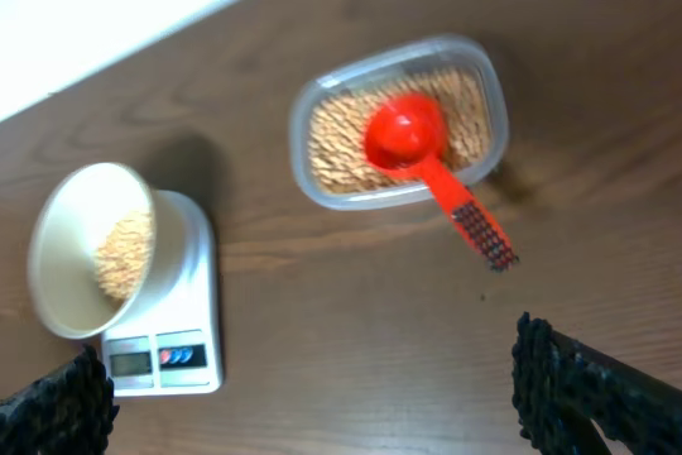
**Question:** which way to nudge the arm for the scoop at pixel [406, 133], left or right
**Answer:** right

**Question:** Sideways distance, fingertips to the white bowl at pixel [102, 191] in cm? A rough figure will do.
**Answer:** left: 21 centimetres

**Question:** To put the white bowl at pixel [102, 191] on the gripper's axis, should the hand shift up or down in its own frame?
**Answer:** down

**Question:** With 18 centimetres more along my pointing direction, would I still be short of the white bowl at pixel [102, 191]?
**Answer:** yes

